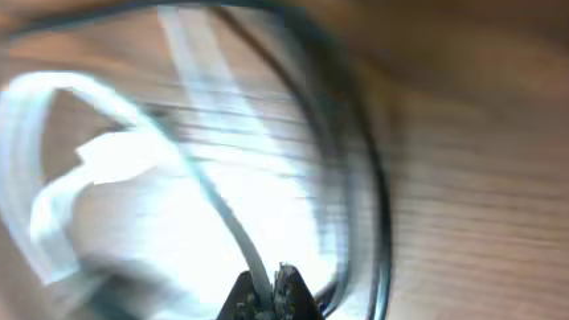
### Need depth of point [387, 300] from the camera.
Around 148 mm.

### What's the camera's distance to point [352, 49]?
Around 128 mm.

### What's the camera depth reading for point [20, 237]?
Around 165 mm.

